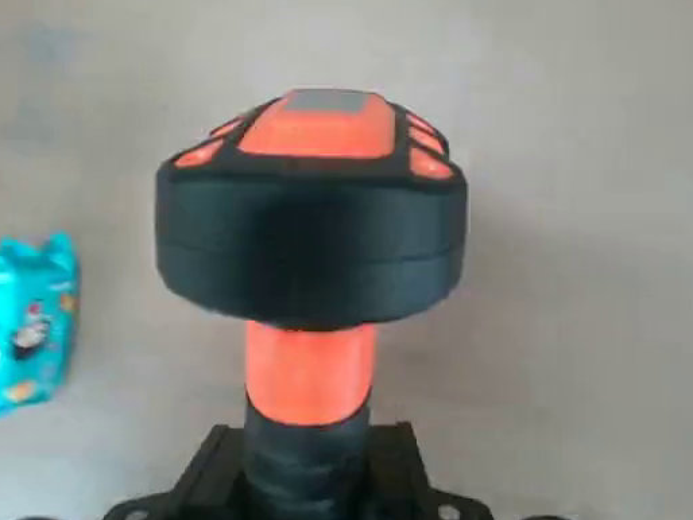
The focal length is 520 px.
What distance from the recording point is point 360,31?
325 mm

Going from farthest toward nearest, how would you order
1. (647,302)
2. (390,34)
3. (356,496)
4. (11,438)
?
(11,438), (647,302), (390,34), (356,496)

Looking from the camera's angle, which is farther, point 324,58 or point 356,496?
point 324,58

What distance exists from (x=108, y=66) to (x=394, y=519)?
13.31 inches

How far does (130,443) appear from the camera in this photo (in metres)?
0.40

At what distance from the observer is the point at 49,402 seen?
39.6 centimetres

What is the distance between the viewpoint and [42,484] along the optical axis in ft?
1.35

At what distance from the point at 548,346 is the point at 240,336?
217 millimetres

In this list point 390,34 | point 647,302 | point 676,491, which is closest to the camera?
point 390,34

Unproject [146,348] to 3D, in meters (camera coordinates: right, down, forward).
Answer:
(-0.147, 0.065, 0.380)

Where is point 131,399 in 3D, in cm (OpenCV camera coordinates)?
(-16.4, 10.6, 39.0)

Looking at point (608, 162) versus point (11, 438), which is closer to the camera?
point (608, 162)

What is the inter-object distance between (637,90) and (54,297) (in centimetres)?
39.9

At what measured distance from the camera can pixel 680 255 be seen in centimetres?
34.0

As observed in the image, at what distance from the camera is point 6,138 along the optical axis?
1.163 ft

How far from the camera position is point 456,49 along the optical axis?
0.32m

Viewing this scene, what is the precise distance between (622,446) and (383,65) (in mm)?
315

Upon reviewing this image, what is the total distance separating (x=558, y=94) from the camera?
324 millimetres

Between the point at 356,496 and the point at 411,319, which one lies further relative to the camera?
the point at 411,319

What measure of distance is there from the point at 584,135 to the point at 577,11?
0.07 meters

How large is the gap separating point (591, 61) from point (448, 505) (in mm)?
304

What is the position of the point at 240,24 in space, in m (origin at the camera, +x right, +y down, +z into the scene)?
(-0.066, -0.146, 0.329)

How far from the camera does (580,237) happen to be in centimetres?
34.2
